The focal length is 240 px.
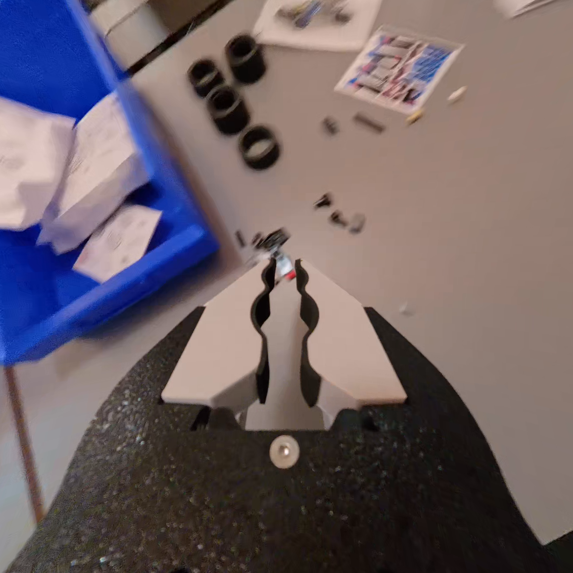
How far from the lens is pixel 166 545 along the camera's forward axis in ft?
0.13

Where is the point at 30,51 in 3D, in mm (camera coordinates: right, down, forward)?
(-266, -245, 250)

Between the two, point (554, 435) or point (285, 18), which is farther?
point (285, 18)

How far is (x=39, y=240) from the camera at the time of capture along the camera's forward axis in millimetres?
248

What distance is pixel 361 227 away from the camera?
210mm

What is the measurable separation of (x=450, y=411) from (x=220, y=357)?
6.5cm

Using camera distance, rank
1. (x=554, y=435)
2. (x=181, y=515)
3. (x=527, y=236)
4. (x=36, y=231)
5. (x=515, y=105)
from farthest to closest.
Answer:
(x=36, y=231) > (x=515, y=105) > (x=527, y=236) > (x=554, y=435) > (x=181, y=515)

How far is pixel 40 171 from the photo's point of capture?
0.23 m

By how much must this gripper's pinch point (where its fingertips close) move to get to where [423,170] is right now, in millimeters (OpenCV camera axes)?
(118, -86, 56)

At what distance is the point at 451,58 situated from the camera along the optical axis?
225 mm

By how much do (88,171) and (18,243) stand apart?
0.12 m

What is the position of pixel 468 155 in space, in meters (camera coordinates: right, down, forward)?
(0.154, -0.111, 0.203)

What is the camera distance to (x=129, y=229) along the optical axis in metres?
0.24

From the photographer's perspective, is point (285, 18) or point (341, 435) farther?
point (285, 18)

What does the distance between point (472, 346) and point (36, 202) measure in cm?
38.6

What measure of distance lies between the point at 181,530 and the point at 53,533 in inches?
0.94

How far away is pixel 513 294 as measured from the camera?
0.574 ft

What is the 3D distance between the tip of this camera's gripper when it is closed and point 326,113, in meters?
0.19

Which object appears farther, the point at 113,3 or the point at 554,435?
the point at 113,3

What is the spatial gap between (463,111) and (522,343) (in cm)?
19.9

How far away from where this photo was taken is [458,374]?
0.563ft

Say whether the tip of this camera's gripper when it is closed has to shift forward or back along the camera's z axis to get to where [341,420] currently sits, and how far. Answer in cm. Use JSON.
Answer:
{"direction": "back", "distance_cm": 9.4}

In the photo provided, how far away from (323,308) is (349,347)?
21 millimetres

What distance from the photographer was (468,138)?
206mm

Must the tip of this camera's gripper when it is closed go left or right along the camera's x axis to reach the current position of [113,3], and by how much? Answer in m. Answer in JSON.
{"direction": "left", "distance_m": 0.257}

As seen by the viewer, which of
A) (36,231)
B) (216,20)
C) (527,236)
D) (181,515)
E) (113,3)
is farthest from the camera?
(113,3)

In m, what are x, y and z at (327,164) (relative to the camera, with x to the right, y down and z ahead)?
(0.039, -0.116, 0.229)
